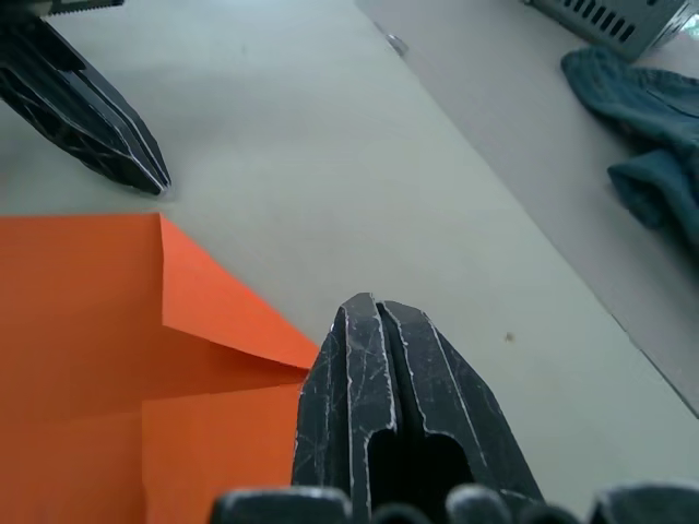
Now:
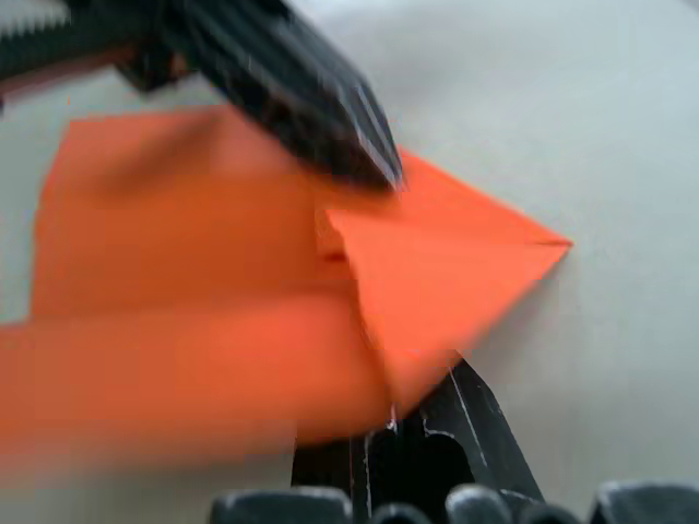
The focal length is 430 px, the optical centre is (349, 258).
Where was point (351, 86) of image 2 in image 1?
moved
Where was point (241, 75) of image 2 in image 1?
moved
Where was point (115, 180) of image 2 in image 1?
out of view
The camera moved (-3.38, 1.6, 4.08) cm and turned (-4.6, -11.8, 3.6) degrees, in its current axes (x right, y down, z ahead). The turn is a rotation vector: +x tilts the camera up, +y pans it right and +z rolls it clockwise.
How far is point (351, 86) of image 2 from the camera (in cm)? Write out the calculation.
Match in image 1: it moved, so can't triangulate
Depth by eye ≈ 10.9 cm
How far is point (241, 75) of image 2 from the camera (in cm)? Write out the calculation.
Match in image 1: it moved, so can't triangulate
Depth by eye ≈ 10.7 cm
